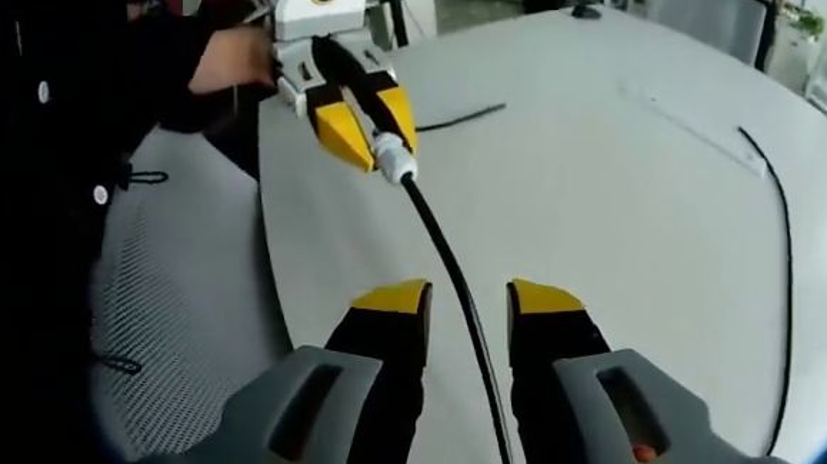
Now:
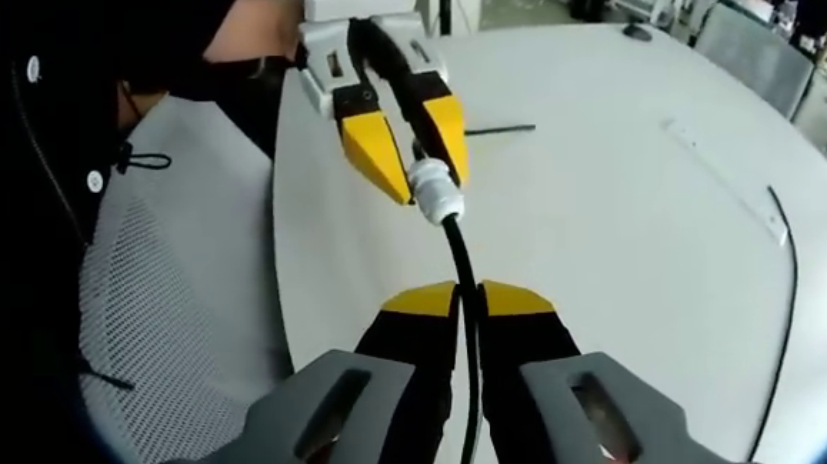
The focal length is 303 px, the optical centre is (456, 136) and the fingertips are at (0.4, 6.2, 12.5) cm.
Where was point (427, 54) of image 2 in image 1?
[377, 59]
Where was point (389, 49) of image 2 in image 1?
[346, 57]
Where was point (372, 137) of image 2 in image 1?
[339, 119]
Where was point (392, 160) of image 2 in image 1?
[356, 135]
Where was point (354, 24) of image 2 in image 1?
[316, 41]
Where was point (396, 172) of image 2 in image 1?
[361, 144]
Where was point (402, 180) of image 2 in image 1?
[366, 151]
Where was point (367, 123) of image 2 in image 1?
[335, 110]
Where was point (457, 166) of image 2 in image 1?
[408, 137]
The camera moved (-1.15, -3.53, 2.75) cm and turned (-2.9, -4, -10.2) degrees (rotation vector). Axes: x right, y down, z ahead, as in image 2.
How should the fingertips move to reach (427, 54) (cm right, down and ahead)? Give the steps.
Same point in image 1: (377, 59)
Lens distortion: too large to triangulate
Estimated depth ≈ 18.8 cm
Right of the camera = (x − centre x) × depth ÷ focal length = (427 − 456) × 18.8 ÷ 303 = -1.8 cm
Down from the camera = (y − centre y) × depth ÷ focal length = (54 − 136) × 18.8 ÷ 303 = -5.1 cm
Offset = (right, down, depth) − fingertips = (-1.8, -5.1, 18.8) − (0.4, 6.2, 12.5) = (-2.2, -11.3, 6.3) cm
If I closed now, would that point be between the fingertips? no
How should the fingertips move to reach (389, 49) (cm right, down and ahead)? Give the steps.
Same point in image 1: (346, 57)
Lens distortion: too large to triangulate
Estimated depth ≈ 18.5 cm
Right of the camera ≈ -4.3 cm
Down from the camera ≈ -5.6 cm
Offset = (right, down, depth) − fingertips = (-4.3, -5.6, 18.5) − (0.4, 6.2, 12.5) = (-4.7, -11.8, 6.0) cm
If I closed now, would that point be between the fingertips? no
